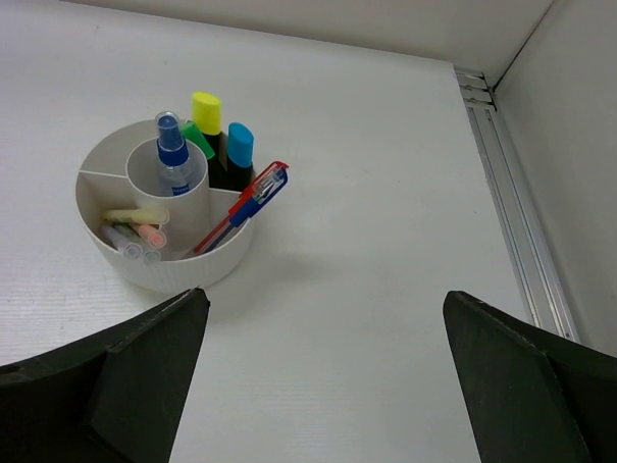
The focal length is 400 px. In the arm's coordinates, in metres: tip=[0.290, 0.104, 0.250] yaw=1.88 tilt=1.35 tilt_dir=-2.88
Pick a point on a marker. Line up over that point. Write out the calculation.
Marker: at (144, 216)
Going straight down, the gripper lands at: (268, 391)
Error right in the picture ≈ -0.112 m
Error up in the picture ≈ 0.112 m
Picture right, in the arm's axes = (cos(yaw), sin(yaw)) = (cos(1.88), sin(1.88)) = (-0.304, 0.953)
Picture up, in the arm's axes = (-sin(yaw), cos(yaw)) = (-0.953, -0.304)
Move = error right × picture right + error up × picture up = -0.112 × (-0.304, 0.953) + 0.112 × (-0.953, -0.304) = (-0.073, -0.141) m
Goal = tip + move = (0.290, 0.104) + (-0.073, -0.141) = (0.217, -0.037) m
Distance to move = √((-0.073)² + (-0.141)²) = 0.159 m
Lined up to begin with (within 0.02 m)? 0.159 ≥ 0.02, so no
